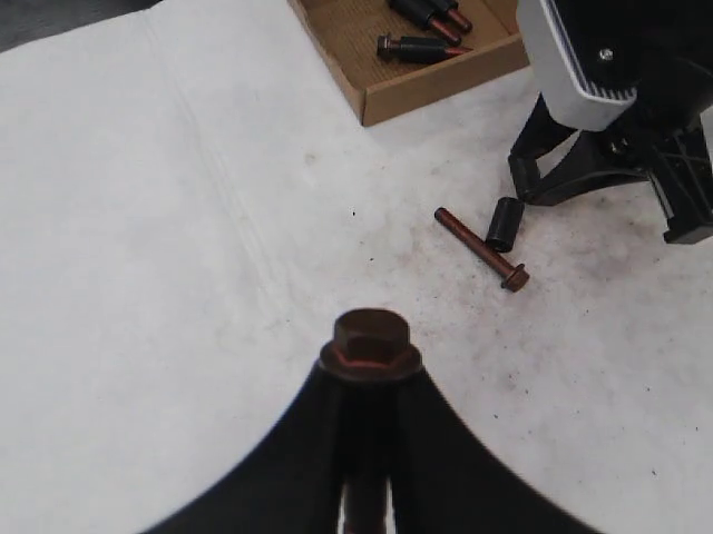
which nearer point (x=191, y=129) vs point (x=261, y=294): point (x=261, y=294)
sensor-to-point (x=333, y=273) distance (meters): 0.355
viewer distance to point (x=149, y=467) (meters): 0.304
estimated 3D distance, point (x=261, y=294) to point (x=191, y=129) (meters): 0.141
